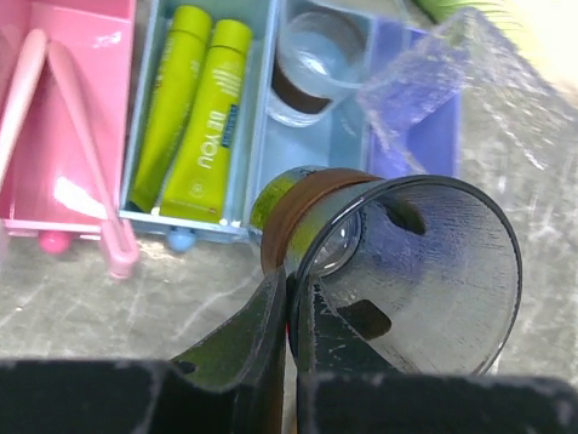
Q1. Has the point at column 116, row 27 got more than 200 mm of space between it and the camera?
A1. yes

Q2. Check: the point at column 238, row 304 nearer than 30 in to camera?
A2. yes

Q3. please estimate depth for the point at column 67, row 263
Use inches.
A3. roughly 13.0 in

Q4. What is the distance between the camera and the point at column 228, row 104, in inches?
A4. roughly 13.6 in

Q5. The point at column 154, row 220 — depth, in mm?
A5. roughly 275 mm

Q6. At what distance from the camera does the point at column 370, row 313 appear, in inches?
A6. roughly 7.8 in

